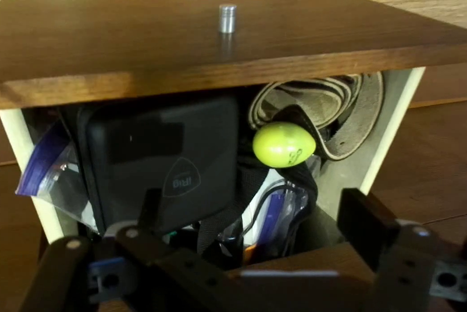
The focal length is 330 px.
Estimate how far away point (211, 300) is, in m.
0.08
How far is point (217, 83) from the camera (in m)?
0.18
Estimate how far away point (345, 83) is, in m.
0.27
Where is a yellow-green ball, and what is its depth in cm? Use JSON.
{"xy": [283, 142], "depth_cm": 25.1}
